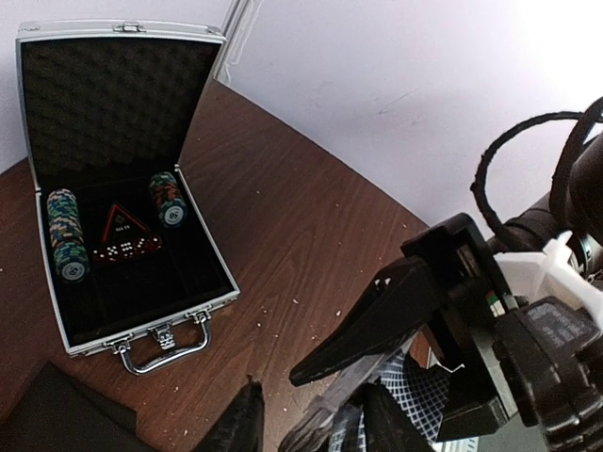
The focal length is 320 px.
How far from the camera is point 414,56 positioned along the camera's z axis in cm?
55.8

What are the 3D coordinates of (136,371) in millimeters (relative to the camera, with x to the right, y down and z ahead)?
(-176, 137, 266)

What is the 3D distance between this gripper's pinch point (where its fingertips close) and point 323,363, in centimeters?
3.2

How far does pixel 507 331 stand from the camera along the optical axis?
2.84 inches

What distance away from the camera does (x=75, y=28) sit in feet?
0.58

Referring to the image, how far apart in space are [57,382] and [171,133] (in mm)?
319

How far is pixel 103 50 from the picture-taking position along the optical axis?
0.698 ft

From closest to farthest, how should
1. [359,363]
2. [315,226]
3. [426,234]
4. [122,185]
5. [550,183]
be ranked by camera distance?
[359,363] < [426,234] < [122,185] < [315,226] < [550,183]

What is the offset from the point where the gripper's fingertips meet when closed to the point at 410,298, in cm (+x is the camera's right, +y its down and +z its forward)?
(3.7, -2.8, 2.2)

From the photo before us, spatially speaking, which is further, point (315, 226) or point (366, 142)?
point (366, 142)

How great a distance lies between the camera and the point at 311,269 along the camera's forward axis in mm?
473

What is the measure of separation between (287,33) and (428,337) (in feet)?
2.30

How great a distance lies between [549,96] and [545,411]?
70.9cm

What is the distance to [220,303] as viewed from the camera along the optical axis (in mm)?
351

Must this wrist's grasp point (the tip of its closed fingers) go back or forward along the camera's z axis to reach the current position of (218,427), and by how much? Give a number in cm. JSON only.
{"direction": "back", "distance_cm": 2.8}

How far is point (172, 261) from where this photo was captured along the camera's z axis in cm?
35.4

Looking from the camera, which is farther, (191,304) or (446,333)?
(191,304)

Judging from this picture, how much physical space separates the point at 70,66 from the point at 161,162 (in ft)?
0.66

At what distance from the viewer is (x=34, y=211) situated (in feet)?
0.98

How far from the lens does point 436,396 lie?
12.0cm

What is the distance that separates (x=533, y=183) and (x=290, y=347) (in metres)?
0.63

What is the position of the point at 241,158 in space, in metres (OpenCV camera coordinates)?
(-0.124, -0.138, 0.549)

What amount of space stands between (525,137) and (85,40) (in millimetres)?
754

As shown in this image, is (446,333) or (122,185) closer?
(446,333)

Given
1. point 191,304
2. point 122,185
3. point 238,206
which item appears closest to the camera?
point 191,304

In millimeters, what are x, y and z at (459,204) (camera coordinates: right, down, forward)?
(360, -75, 708)

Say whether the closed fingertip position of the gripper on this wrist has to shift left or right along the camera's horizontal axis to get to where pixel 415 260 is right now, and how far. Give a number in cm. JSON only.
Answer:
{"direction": "right", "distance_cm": 4.1}
